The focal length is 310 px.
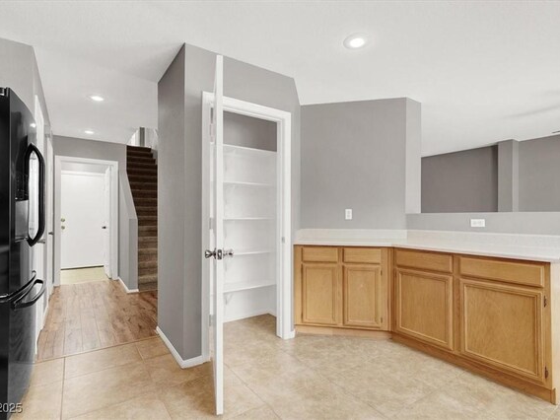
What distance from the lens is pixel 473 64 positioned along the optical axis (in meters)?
2.75

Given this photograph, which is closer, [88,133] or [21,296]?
[21,296]

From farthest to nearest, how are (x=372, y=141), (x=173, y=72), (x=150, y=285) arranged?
(x=150, y=285) > (x=372, y=141) > (x=173, y=72)

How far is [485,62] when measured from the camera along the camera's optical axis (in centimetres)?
271

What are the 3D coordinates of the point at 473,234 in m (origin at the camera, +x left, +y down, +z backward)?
(-1.83, 0.23, -2.90)

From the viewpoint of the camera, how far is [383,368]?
2382 millimetres

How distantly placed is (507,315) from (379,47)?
7.26 feet

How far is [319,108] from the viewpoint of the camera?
350cm

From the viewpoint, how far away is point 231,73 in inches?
106

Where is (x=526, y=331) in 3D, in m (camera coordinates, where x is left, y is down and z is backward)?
(-1.63, 0.80, -2.03)

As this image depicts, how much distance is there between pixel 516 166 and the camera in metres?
5.54

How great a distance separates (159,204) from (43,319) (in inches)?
72.0

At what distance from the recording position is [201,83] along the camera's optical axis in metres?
2.52

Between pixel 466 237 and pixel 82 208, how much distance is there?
284 inches

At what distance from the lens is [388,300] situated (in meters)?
2.93

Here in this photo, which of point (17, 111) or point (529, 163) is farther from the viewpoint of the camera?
point (529, 163)

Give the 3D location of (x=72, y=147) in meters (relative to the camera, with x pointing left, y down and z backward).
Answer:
(3.45, -1.04, -5.16)

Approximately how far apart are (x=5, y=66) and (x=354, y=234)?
11.1 ft

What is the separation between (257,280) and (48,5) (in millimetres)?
2945

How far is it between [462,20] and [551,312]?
2.02 metres

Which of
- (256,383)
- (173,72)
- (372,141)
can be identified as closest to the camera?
(256,383)

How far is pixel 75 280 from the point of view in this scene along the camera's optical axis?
18.1ft
